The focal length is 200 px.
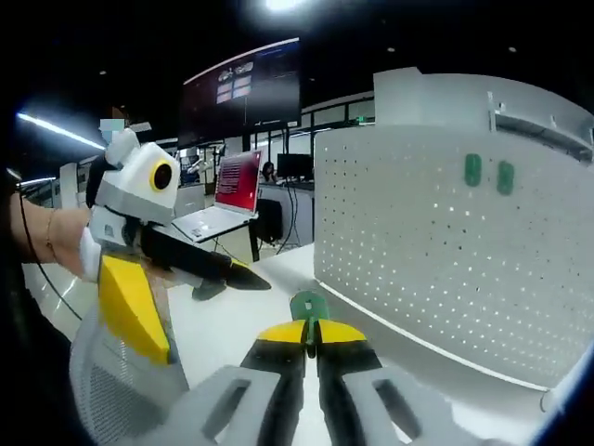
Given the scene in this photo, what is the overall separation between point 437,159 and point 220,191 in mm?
877

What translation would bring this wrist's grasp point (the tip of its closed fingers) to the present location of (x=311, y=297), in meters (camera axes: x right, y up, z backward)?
(-0.009, 0.008, -0.001)

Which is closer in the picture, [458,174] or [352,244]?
[458,174]

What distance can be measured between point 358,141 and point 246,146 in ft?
1.945

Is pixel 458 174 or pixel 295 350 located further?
pixel 458 174

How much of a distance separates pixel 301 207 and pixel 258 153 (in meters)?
1.894

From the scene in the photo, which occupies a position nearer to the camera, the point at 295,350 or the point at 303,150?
the point at 295,350

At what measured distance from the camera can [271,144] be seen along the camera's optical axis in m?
5.342

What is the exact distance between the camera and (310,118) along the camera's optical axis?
14.611 feet

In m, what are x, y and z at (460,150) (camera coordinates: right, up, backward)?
(0.205, 0.104, -0.191)

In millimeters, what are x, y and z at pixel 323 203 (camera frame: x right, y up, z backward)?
(33, 55, -431)

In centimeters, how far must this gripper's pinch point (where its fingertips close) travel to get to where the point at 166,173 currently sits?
17.0

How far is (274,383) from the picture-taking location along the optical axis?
49mm

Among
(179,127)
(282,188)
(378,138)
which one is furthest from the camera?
(282,188)

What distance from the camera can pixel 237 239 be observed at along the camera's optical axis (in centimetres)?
274.0

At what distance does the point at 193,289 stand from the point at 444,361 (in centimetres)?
58.4

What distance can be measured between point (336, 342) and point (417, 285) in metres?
0.274

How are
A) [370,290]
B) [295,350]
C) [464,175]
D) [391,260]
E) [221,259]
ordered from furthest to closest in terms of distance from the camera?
[370,290], [391,260], [464,175], [221,259], [295,350]

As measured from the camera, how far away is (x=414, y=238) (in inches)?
11.05

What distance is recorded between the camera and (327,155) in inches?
15.35

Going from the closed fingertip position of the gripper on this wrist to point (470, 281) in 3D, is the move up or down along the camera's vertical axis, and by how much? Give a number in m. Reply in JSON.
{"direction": "down", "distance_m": 0.023}

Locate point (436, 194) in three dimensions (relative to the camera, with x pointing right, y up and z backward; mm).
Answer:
(185, 48, -237)

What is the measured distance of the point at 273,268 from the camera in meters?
0.580

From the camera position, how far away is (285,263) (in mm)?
617

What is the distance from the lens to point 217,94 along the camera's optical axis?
0.576 m

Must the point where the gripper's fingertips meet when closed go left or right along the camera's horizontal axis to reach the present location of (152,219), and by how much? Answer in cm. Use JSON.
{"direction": "left", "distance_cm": 15.2}
